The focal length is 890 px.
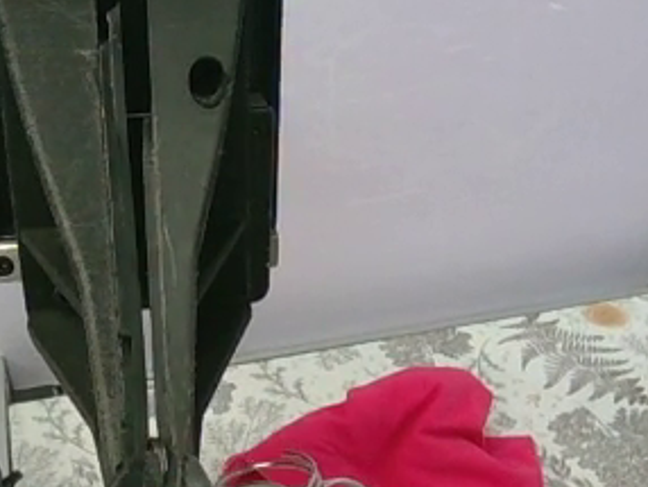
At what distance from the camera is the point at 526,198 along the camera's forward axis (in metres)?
0.935

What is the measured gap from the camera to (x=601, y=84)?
89.8cm

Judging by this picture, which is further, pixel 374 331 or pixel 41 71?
pixel 374 331

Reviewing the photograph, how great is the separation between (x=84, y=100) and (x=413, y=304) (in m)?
0.802

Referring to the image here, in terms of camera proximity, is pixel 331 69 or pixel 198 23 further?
pixel 331 69

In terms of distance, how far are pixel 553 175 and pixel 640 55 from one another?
0.127 metres

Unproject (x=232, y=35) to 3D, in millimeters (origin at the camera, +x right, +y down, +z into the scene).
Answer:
(-18, -40, 177)

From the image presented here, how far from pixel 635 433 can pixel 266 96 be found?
0.639 meters

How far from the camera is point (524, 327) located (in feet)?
2.930

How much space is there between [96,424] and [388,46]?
68.1 cm

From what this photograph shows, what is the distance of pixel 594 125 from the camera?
3.015 ft

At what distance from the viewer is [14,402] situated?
79.7 centimetres

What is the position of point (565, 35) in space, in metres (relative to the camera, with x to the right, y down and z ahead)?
(0.209, -0.181, 0.861)

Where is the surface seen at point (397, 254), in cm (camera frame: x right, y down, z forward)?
(7.1, 1.3, 91.7)

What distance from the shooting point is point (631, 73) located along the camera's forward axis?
0.903 m

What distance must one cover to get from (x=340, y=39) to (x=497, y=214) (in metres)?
0.255

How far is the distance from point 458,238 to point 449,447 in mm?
311

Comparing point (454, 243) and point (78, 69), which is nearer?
point (78, 69)

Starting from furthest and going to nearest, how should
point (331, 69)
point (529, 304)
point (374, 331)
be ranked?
point (529, 304), point (374, 331), point (331, 69)

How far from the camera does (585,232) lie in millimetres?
980

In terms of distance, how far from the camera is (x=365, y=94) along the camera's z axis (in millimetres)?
824

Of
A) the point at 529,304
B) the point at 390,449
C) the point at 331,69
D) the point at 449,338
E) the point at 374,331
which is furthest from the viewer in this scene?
the point at 529,304

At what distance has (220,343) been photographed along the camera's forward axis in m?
0.203
